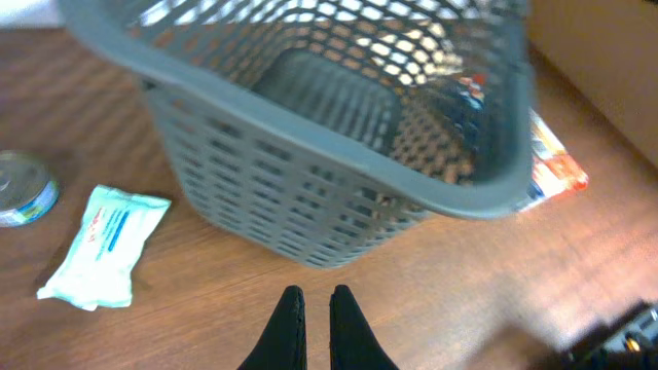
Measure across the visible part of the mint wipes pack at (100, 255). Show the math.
True size: about 12.7 cm
Endpoints: (80, 307), (125, 193)
Apparent size = sqrt((125 - 80)^2 + (307 - 193)^2) = 123 px
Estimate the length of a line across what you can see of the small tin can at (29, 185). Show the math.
True size: about 7.4 cm
Endpoints: (29, 155), (29, 222)
Apparent size = 222 - 155 = 67 px
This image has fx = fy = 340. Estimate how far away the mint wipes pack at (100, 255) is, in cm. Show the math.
Distance from the camera = focal length * true size / apparent size = 340 * 12.7 / 123 = 35.1 cm
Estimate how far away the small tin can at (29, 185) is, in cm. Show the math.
Distance from the camera = focal length * true size / apparent size = 340 * 7.4 / 67 = 37.6 cm
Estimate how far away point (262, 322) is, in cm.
37.5
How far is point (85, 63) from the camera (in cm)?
49.4
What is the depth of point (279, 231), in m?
0.325
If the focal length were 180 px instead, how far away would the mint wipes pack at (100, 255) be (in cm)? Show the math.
Distance from the camera = focal length * true size / apparent size = 180 * 12.7 / 123 = 18.6 cm
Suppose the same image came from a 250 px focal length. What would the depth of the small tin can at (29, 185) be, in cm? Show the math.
Distance from the camera = focal length * true size / apparent size = 250 * 7.4 / 67 = 27.6 cm
